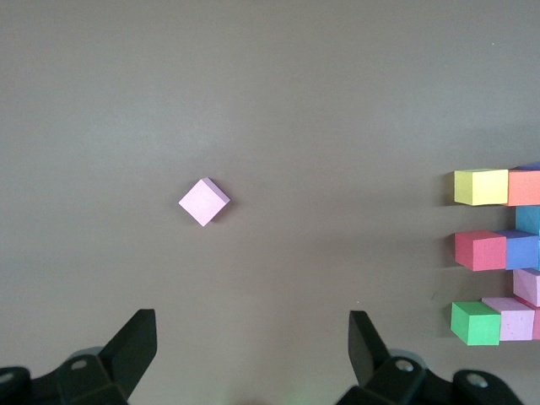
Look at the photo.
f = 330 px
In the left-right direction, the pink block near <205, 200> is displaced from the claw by 10.9 cm to the left.
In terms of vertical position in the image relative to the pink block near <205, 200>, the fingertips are further down.
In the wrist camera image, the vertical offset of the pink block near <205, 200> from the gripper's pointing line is 3.6 cm up.
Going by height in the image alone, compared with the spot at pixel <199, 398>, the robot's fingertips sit higher.
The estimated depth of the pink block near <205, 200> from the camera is 58.0 cm.
